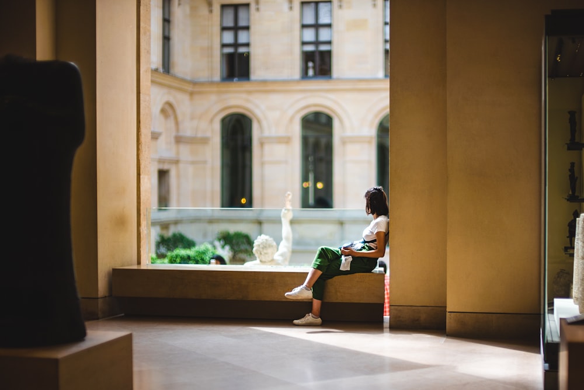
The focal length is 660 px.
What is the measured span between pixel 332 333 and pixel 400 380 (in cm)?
210

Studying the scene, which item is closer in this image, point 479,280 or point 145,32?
point 479,280

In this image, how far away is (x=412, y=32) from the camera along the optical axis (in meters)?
7.89

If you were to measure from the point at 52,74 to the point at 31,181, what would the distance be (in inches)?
27.3

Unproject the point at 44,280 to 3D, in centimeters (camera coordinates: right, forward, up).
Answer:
(-156, 418, -54)

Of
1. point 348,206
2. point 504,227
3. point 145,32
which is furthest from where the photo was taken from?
point 348,206

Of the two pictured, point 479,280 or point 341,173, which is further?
point 341,173

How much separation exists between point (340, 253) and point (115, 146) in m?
3.27

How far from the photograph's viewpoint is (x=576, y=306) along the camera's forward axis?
512cm

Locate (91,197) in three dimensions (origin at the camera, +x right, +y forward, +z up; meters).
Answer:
(-2.54, 8.41, -0.03)

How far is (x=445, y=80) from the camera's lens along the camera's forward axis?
7.86m

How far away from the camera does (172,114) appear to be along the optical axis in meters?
28.0

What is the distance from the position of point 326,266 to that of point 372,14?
73.6ft

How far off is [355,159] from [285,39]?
6200 millimetres

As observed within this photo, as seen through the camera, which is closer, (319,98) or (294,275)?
(294,275)

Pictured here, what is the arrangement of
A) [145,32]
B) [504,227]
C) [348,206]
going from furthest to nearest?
[348,206] > [145,32] > [504,227]

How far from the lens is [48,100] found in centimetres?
420

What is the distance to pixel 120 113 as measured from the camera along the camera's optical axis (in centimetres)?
883

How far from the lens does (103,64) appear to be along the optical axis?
336 inches

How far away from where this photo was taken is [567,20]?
5.18 meters

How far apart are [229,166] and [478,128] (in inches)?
901

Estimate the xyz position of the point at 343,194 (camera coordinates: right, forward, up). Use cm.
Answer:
(221, 2833, 1)

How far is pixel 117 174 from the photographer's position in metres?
8.77
